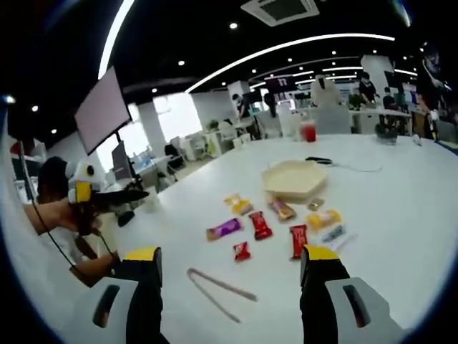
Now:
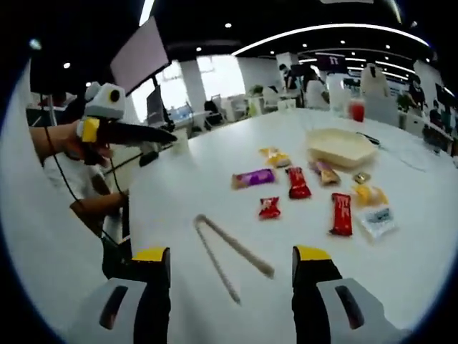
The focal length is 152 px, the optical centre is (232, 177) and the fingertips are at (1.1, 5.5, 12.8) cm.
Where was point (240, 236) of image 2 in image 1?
[226, 278]
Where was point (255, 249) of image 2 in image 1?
[240, 285]
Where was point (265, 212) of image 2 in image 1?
[239, 256]
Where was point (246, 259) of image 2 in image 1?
[235, 293]
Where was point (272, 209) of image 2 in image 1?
[243, 253]
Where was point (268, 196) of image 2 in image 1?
[238, 242]
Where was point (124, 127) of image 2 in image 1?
[104, 195]
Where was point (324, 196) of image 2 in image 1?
[283, 231]
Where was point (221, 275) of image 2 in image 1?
[220, 308]
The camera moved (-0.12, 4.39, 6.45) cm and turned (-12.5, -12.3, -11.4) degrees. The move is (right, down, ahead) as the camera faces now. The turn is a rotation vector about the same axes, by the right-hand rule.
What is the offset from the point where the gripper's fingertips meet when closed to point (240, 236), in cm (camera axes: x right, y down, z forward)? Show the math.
Same point in image 1: (226, 278)
Lens distortion: too large to triangulate
Estimated depth ≈ 19.1 cm
Right of the camera ≈ 1.2 cm
Down from the camera ≈ 7.8 cm
Offset = (right, down, depth) − fingertips = (1.2, 7.8, 19.1) − (1.1, 5.5, 12.8) = (0.1, 2.3, 6.3) cm
Between the fingers? no
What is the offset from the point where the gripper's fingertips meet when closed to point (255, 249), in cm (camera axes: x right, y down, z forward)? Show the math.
Same point in image 1: (240, 285)
Lens distortion: too large to triangulate
Estimated depth ≈ 16.9 cm
Right of the camera ≈ 2.9 cm
Down from the camera ≈ 8.8 cm
Offset = (right, down, depth) − fingertips = (2.9, 8.8, 16.9) − (1.1, 5.5, 12.8) = (1.8, 3.3, 4.1) cm
Between the fingers? no
